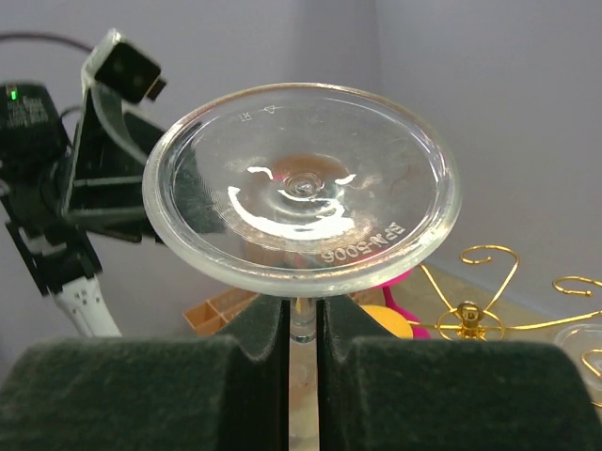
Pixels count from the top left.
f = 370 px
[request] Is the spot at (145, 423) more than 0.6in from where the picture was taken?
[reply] Yes
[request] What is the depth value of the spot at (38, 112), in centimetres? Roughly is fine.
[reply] Close to 30cm.
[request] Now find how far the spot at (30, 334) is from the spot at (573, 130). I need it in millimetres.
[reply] Approximately 1096mm.
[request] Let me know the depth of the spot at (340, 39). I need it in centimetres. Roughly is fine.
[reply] 90cm, roughly.
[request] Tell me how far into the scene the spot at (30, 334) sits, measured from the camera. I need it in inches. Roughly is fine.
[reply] The spot at (30, 334) sits about 29in away.
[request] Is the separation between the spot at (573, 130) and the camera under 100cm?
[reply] Yes
